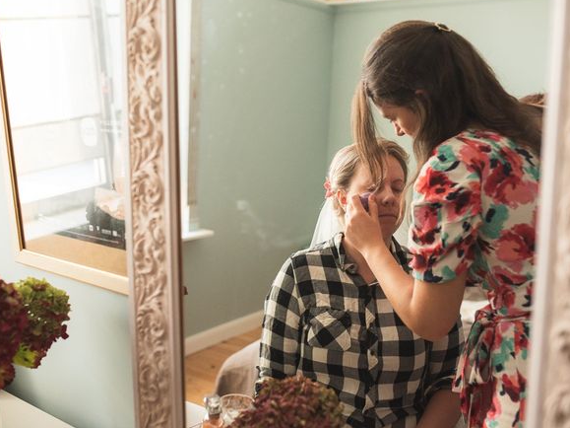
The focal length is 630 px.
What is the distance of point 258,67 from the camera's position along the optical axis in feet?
2.87

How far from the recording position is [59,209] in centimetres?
128

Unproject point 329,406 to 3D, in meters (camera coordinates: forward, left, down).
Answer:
(0.83, -0.06, 0.26)

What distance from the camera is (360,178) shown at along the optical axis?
0.83 metres

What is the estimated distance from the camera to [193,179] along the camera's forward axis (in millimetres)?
972

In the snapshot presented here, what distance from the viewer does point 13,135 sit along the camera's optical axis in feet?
4.35

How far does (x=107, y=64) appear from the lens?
1103 mm

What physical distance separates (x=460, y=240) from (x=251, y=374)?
41 centimetres

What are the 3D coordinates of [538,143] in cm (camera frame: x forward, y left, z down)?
(69, -28, -8)

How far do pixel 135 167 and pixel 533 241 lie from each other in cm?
64

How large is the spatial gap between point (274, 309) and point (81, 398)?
683 millimetres

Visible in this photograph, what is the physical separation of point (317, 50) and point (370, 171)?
0.56ft

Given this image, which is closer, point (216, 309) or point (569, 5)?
point (569, 5)

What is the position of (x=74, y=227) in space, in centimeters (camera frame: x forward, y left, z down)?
(126, 43, 3)

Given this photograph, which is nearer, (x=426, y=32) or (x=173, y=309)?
(x=426, y=32)

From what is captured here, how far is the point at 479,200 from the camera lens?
2.38 feet

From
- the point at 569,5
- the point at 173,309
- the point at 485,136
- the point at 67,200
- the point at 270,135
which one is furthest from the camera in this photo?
the point at 67,200

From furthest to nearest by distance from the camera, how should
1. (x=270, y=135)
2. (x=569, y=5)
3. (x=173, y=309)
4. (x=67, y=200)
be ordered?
(x=67, y=200)
(x=173, y=309)
(x=270, y=135)
(x=569, y=5)

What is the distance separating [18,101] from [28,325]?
19.8 inches

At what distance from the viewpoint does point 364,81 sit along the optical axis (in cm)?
80

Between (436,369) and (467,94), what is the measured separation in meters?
0.36

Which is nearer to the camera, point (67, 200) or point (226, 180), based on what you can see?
point (226, 180)

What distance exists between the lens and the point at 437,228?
0.74 m
